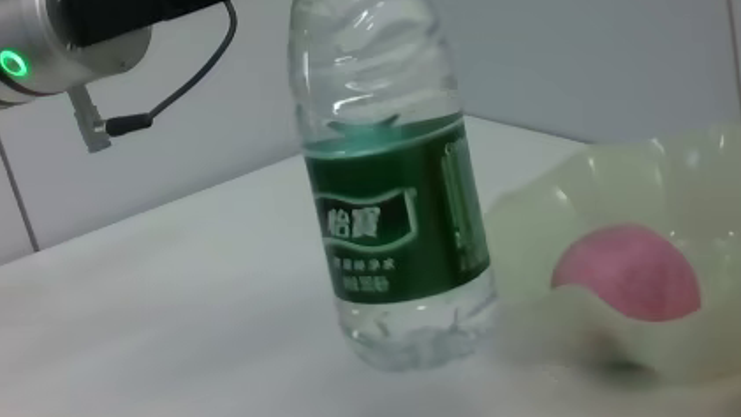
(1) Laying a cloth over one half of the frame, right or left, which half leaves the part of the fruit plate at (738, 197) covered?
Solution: Right.
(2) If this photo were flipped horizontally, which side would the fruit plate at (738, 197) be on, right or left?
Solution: Left.
